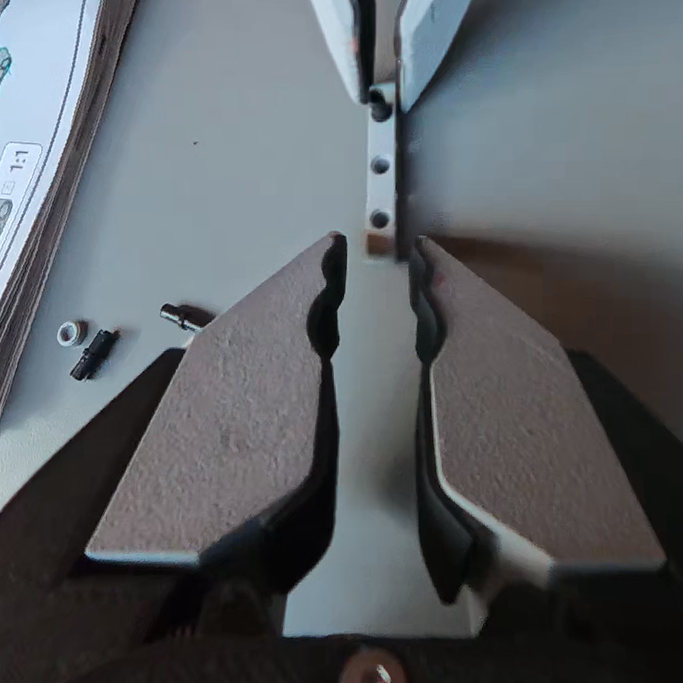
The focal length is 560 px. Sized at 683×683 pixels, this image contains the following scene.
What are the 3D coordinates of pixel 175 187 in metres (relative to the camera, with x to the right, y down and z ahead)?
(-0.053, -0.051, 0.180)

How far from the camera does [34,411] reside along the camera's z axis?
0.180 metres

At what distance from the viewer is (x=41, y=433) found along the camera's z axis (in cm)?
17.8

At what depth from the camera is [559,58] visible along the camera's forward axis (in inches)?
5.85

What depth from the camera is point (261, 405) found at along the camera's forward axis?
0.086 m

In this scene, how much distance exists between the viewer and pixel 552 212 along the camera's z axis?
14.3 centimetres

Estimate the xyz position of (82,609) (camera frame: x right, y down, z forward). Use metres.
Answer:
(-0.027, 0.028, 0.064)

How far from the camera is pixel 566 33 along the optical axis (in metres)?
0.149

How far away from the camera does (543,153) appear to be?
0.478 ft

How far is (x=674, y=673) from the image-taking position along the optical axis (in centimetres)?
5.5

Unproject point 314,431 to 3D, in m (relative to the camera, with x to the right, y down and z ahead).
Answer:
(-0.003, 0.012, 0.082)

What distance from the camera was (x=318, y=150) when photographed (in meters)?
0.167
